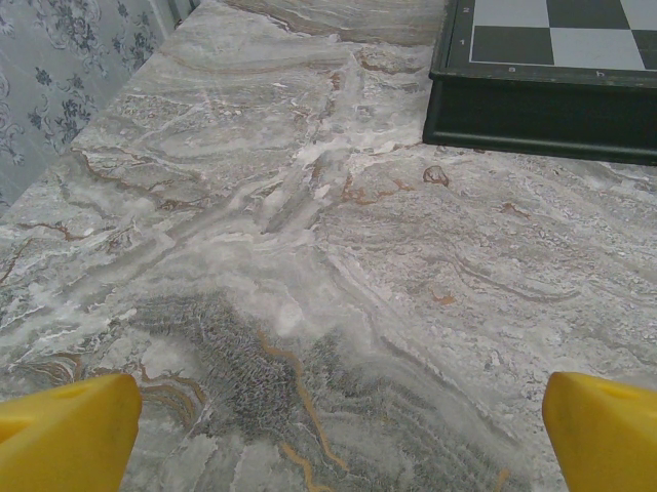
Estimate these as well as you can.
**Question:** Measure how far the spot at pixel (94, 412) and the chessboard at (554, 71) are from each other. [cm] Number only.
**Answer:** 22.7

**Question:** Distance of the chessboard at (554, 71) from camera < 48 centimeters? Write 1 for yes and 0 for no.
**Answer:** 1

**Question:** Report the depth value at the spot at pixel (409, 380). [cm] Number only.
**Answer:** 15.0

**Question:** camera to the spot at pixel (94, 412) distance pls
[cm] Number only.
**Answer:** 7.9

